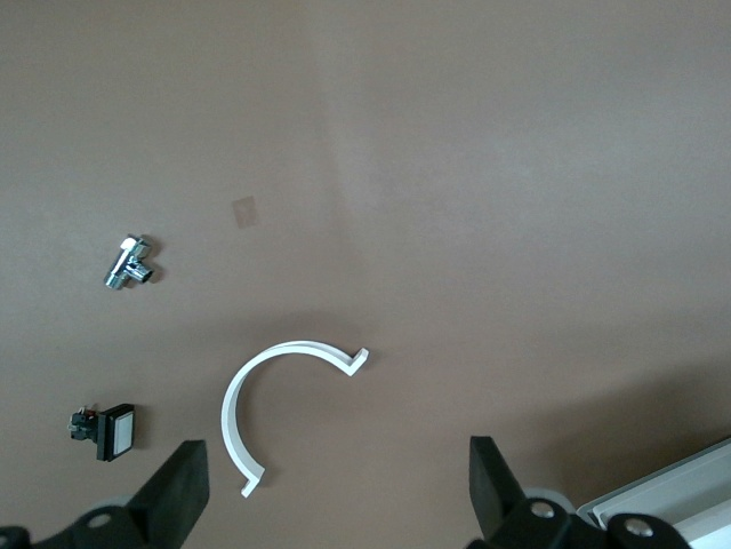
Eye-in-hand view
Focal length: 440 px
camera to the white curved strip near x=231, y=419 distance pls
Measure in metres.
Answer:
0.466 metres from the camera.
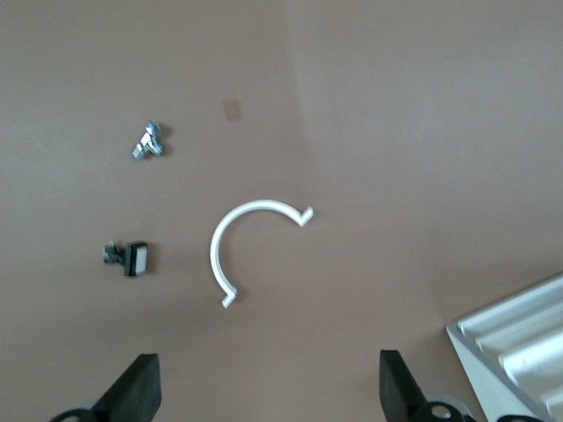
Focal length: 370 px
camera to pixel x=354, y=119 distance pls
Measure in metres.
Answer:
0.561 metres from the camera.
